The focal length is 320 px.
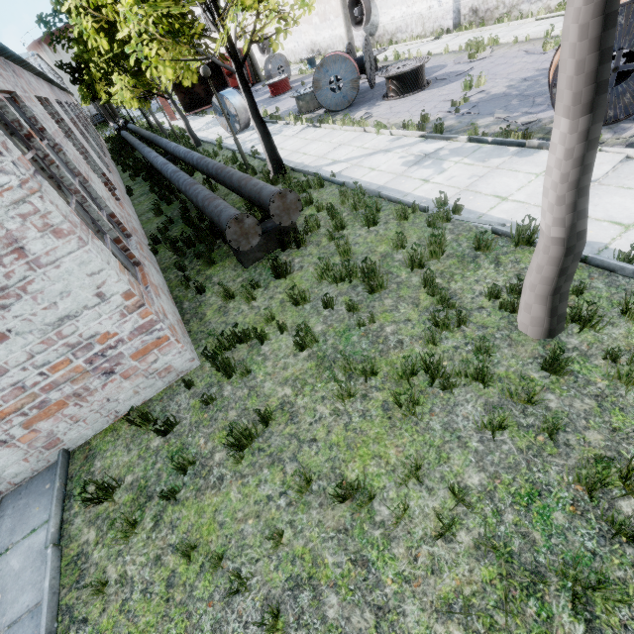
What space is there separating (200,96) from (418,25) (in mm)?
21089

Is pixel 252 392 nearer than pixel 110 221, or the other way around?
pixel 252 392

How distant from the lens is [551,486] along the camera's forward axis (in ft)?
9.65

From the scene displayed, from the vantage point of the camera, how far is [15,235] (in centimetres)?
351

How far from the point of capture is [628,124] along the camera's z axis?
6.70 metres

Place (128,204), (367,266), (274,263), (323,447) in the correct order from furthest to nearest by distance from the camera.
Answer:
(128,204)
(274,263)
(367,266)
(323,447)

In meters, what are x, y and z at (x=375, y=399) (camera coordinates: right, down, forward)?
(0.76, 1.07, 4.09)

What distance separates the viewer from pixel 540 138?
742 centimetres

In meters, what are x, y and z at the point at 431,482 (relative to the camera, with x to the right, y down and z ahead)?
(1.18, 1.71, 3.26)

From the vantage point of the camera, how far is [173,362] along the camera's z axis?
5.30 meters

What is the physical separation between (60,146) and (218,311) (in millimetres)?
4845

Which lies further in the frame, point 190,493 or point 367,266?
point 367,266

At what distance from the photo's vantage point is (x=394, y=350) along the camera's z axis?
454 centimetres

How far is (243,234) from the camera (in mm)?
6426

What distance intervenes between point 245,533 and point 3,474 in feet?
13.4

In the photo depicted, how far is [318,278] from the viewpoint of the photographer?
627 cm

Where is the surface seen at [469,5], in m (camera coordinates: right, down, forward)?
(8.54, -17.49, 17.80)

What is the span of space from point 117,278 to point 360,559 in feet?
14.3

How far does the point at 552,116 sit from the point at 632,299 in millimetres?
6596

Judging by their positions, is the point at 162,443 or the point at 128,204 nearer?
the point at 162,443

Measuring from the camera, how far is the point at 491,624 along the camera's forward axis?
2471 millimetres

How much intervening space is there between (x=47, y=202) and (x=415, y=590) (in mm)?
5351

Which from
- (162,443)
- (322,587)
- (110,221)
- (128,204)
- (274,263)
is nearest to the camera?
(322,587)
